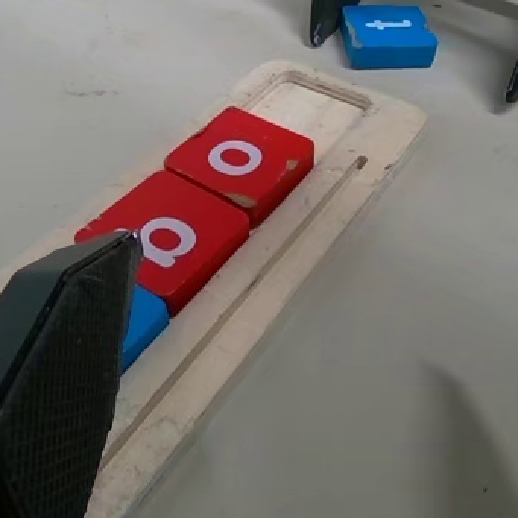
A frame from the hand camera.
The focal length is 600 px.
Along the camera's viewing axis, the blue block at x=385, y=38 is 0.22 m out.
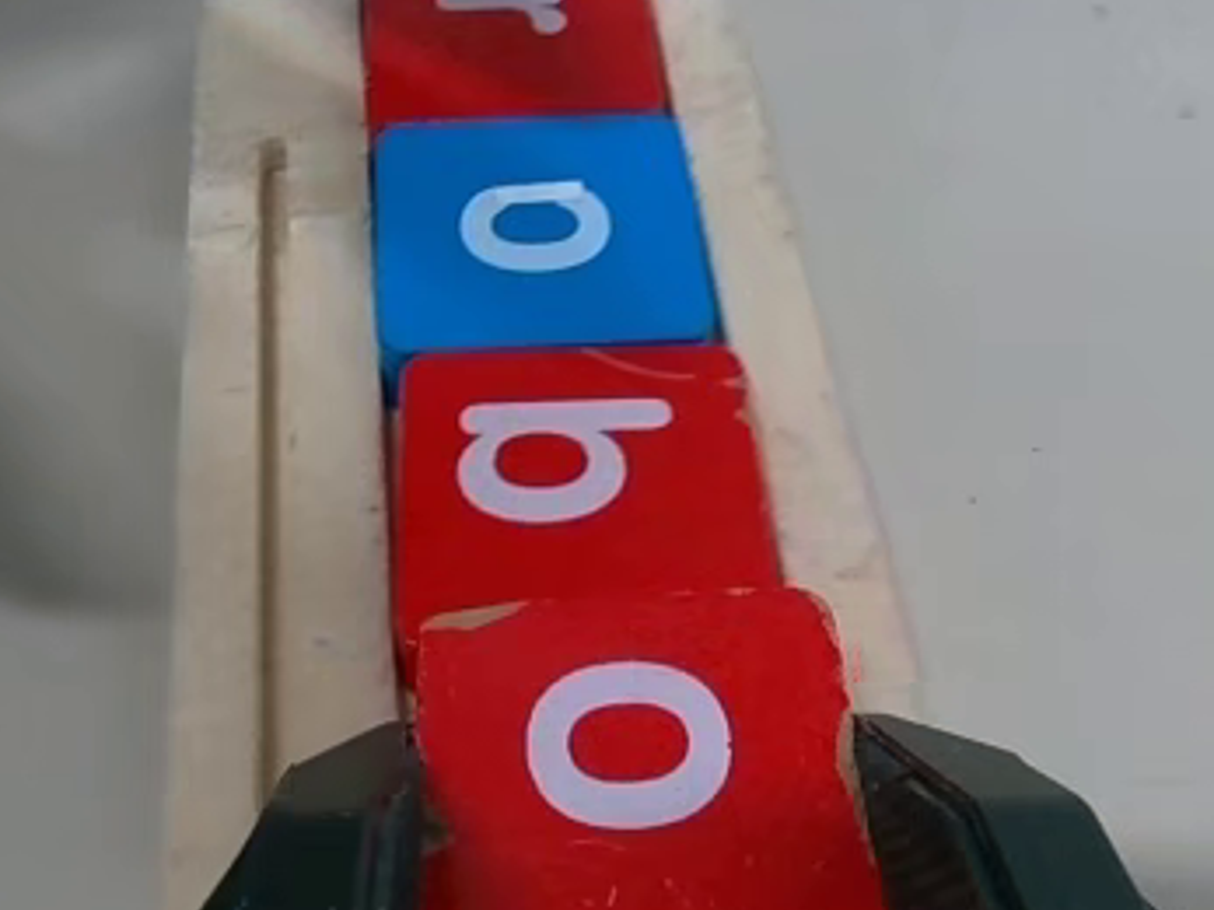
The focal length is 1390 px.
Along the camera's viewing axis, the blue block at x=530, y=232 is 0.13 m out.
